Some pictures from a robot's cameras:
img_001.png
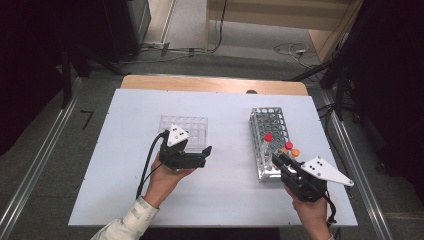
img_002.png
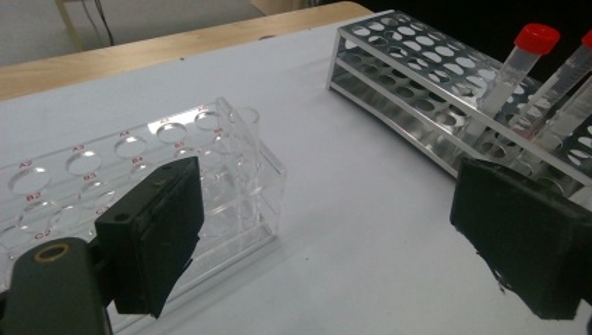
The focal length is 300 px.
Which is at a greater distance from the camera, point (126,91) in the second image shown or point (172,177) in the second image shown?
point (126,91) in the second image shown
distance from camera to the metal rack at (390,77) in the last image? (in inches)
12.1 inches
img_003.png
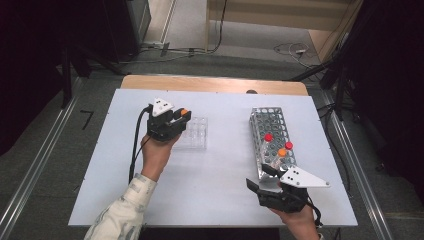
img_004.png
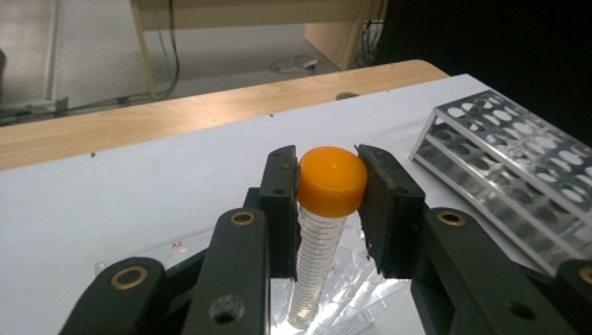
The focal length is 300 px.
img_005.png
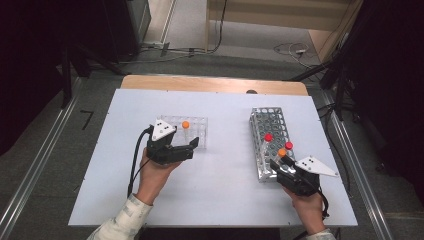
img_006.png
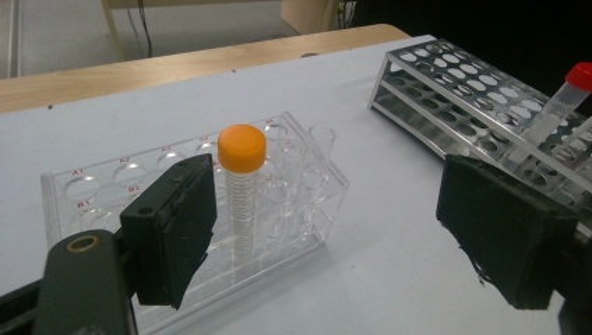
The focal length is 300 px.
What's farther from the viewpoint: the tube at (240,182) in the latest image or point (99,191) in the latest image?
point (99,191) in the latest image
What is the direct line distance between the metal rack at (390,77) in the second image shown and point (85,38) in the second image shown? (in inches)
69.5 inches
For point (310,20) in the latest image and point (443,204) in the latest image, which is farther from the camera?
point (310,20) in the latest image
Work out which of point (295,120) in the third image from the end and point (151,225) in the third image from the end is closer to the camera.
point (151,225) in the third image from the end
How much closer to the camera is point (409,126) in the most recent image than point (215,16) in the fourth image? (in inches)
40.6 inches
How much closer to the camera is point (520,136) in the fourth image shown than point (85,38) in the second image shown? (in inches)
48.3 inches
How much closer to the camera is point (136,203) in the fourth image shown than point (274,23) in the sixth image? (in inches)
74.8 inches
